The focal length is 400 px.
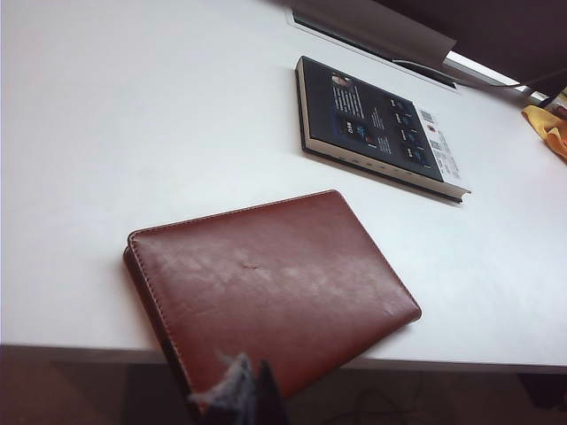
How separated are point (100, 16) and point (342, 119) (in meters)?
0.30

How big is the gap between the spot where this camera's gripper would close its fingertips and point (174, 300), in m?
0.19

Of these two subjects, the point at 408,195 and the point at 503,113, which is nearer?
the point at 408,195

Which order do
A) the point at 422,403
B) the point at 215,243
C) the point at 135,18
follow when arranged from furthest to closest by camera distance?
the point at 422,403
the point at 135,18
the point at 215,243

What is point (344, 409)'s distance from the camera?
1.11 m

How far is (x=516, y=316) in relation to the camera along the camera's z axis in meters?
0.46

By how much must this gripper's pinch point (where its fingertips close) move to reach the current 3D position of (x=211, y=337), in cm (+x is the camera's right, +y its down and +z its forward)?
(-4.3, 4.3, 16.9)

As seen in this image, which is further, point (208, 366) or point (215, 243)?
point (215, 243)

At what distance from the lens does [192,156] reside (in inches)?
15.11

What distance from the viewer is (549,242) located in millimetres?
603

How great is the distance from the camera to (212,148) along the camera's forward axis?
1.321 ft

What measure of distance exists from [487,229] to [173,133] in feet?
1.39

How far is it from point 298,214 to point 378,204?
0.14 metres

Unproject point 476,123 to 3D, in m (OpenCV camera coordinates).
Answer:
(0.347, -0.169, 0.758)

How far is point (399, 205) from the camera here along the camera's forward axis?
48.7 centimetres

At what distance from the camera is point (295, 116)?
0.51m

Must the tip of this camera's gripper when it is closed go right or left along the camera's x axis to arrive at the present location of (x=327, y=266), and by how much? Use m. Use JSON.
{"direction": "right", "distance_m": 0.040}

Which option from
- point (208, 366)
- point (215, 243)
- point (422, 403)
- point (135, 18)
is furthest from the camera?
point (422, 403)

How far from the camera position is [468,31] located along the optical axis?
0.85 m

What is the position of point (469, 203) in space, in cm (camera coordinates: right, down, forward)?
(25.0, -1.5, 56.7)

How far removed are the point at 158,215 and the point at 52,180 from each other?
0.262 ft

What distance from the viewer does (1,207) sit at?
10.84 inches

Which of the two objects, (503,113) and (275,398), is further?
(503,113)

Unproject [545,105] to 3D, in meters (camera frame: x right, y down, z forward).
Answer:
(0.597, -0.254, 0.949)

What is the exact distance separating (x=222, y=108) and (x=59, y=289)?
261mm

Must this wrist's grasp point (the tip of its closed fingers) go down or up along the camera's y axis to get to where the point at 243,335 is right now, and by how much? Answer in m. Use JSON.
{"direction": "down", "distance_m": 0.045}

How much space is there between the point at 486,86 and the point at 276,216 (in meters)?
0.79
